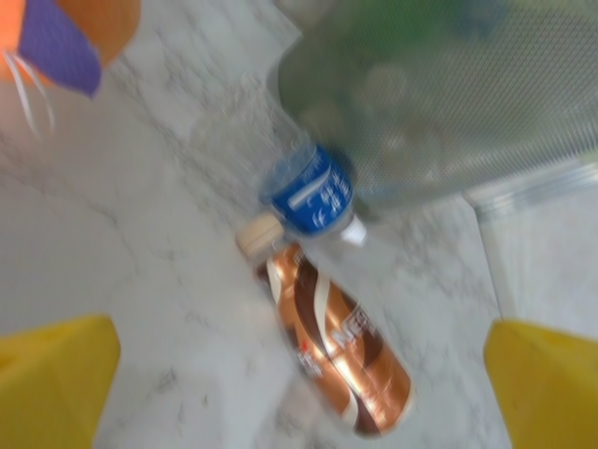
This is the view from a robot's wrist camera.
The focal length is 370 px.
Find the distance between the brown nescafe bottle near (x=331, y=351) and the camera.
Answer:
23.5 cm
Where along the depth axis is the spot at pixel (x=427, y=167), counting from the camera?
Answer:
29.8 cm
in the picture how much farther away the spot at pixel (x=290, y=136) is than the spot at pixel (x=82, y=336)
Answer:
17.4 cm
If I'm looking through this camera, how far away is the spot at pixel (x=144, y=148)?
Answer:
23.5 cm
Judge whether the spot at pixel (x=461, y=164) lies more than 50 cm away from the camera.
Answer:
No
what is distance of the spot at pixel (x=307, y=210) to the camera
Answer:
26.9 cm
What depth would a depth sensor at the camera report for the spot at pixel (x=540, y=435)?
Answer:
7.5 cm
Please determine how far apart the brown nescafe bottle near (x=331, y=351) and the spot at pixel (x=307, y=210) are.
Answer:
9.8 cm
